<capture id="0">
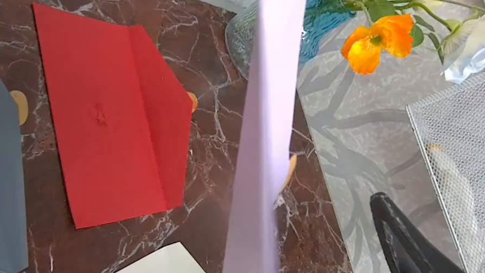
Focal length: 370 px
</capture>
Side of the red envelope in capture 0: left.
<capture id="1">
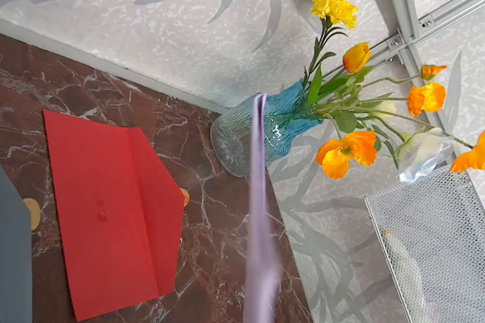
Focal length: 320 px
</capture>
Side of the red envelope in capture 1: left.
